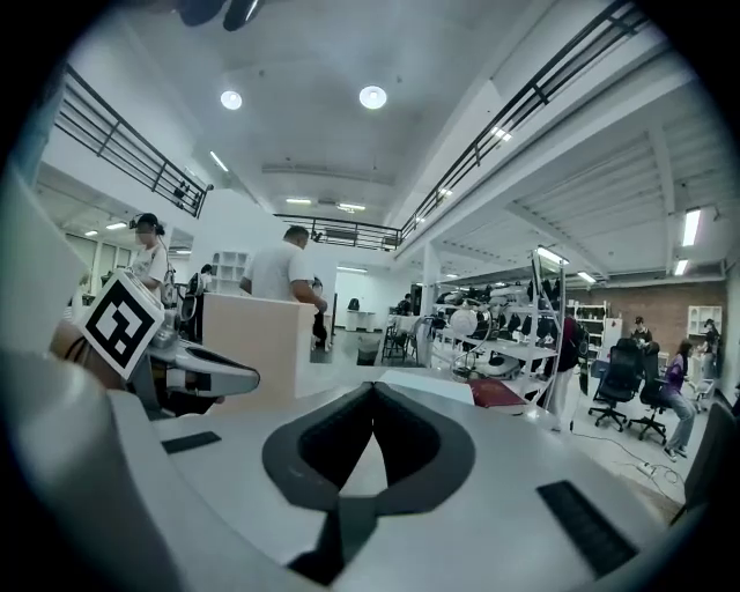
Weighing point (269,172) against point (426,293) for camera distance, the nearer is point (426,293).
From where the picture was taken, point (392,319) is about 2.65 m away.
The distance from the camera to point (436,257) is 3.21 m.
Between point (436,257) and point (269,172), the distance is 7.31 m.
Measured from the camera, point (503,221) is 2.32 m away.
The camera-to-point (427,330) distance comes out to 3.00 m.
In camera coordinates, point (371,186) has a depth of 6.55 m.
